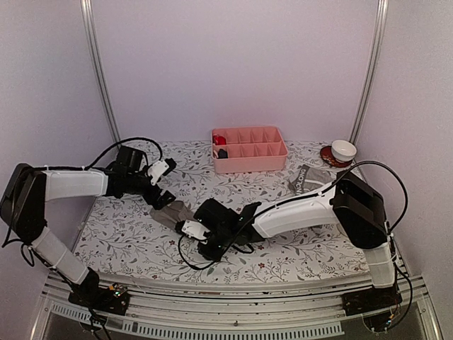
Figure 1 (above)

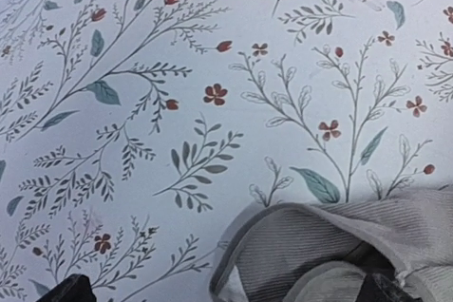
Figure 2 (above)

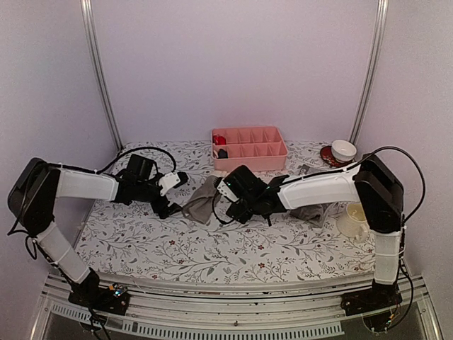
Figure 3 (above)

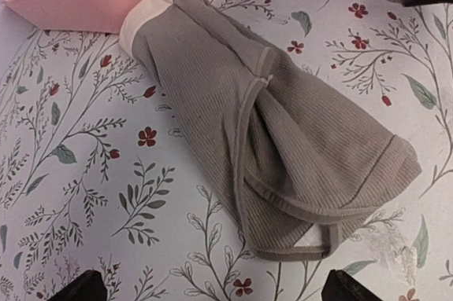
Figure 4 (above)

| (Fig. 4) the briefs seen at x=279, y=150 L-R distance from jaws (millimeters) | right by 35 |
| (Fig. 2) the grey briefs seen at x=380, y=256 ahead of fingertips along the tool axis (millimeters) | 46 |
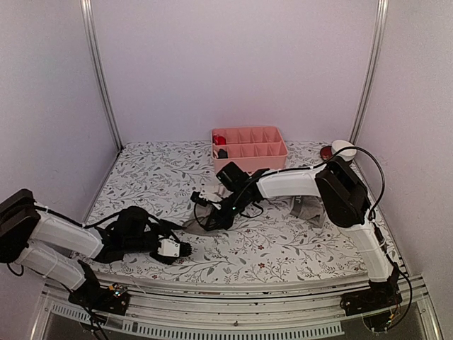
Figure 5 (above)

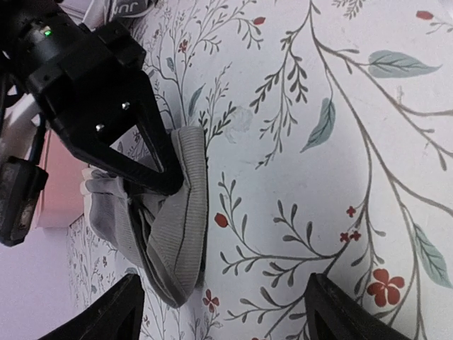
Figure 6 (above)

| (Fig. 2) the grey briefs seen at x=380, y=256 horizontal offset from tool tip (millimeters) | right by 82 |
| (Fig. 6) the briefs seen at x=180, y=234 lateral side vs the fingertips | left |
